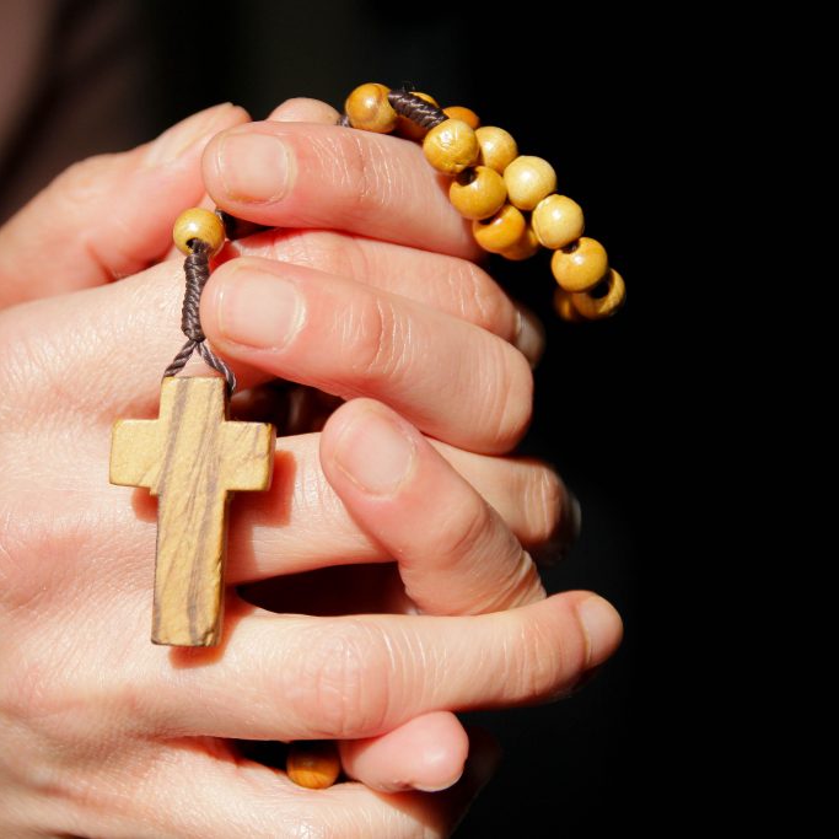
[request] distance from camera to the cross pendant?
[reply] 19.1cm.
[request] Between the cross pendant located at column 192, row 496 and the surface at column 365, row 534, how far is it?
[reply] 2.9cm.
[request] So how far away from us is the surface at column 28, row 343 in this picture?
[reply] 20.9cm.
